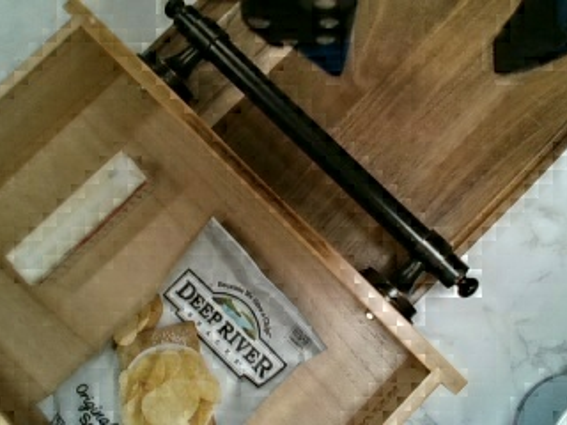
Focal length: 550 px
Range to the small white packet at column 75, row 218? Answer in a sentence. Relative to the camera, the small white packet at column 75, row 218 sits at a depth of 41.0 cm.
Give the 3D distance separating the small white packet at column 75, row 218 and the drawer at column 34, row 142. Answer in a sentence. As the crow flies, the small white packet at column 75, row 218 to the drawer at column 34, row 142 is 8.2 cm.
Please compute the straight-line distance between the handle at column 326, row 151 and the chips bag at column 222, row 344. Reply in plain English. Straight-line distance, the handle at column 326, row 151 to the chips bag at column 222, row 344: 15.6 cm.
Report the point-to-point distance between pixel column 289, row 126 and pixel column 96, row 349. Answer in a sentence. The distance separating pixel column 289, row 126 and pixel column 96, row 349 is roughly 22.8 cm.
